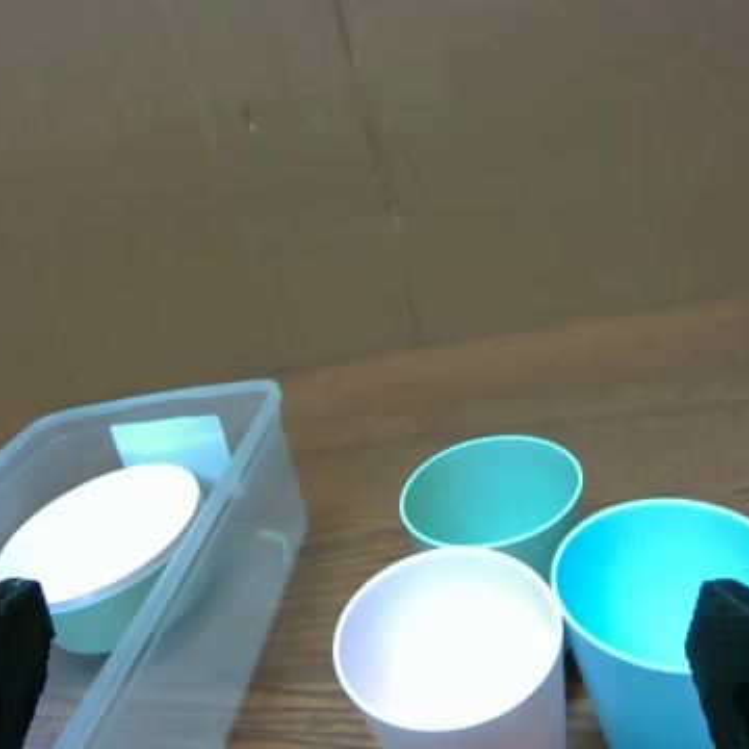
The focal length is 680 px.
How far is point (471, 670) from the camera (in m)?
0.217
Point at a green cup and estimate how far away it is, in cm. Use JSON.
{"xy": [494, 492], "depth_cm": 32.6}
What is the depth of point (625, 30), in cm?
49.8
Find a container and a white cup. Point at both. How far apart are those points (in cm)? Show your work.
Container: pixel (150, 695), depth ≈ 24.8 cm
White cup: pixel (452, 627), depth ≈ 23.6 cm
Gap across the image ≈ 11.4 cm
Depth gap = 24.8 − 23.6 = 1.2 cm
Distance = √(gap across the image² + depth gap²) = √(11.4² + 1.2²) = 11.5 cm
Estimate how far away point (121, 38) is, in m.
0.564
